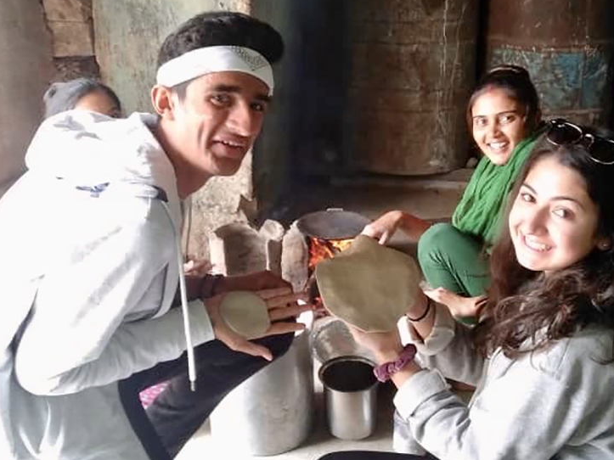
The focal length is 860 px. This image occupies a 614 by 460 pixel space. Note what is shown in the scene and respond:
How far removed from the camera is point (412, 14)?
4357 millimetres

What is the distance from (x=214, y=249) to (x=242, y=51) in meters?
1.40

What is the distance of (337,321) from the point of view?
2.67m

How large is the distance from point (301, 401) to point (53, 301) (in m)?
1.07

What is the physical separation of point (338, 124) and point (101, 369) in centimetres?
348

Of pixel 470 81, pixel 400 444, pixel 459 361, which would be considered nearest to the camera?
pixel 459 361

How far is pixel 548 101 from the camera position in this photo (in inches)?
180

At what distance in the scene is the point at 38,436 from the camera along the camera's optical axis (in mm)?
1589

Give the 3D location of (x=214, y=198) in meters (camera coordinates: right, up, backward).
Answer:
(-0.38, 0.13, -3.58)

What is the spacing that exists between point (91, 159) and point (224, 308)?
0.40 metres

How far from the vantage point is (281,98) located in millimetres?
4232

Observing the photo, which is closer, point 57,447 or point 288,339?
point 57,447

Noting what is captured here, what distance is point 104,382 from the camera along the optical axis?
61.6 inches

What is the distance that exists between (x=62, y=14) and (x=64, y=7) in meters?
0.03

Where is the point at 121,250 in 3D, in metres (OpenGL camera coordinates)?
(-0.31, -0.04, -1.46)

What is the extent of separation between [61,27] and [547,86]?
2490 millimetres

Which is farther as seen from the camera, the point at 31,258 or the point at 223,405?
the point at 223,405

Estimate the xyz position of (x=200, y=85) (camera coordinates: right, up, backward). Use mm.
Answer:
(-199, 272, -1625)

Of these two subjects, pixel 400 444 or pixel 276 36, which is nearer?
pixel 276 36

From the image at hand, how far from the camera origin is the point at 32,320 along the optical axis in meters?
1.52

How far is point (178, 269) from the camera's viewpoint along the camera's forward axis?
163 cm

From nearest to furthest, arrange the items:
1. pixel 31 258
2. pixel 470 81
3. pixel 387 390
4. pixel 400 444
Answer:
1. pixel 31 258
2. pixel 400 444
3. pixel 387 390
4. pixel 470 81

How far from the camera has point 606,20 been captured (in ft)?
14.7
